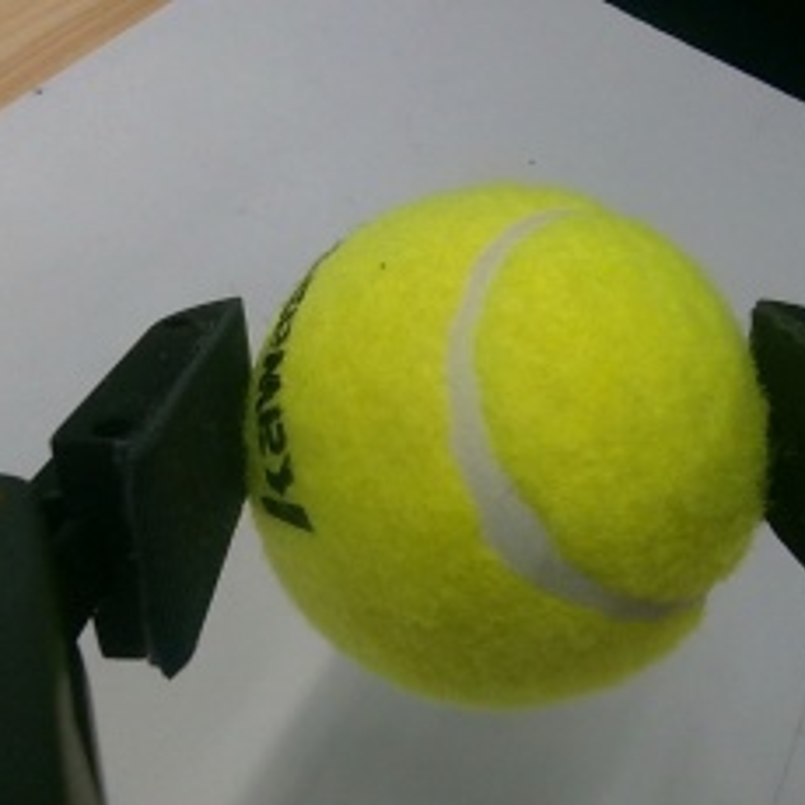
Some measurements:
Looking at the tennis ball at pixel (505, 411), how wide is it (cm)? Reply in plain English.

About 7 centimetres.

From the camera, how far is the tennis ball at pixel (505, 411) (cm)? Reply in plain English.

8 centimetres from the camera.

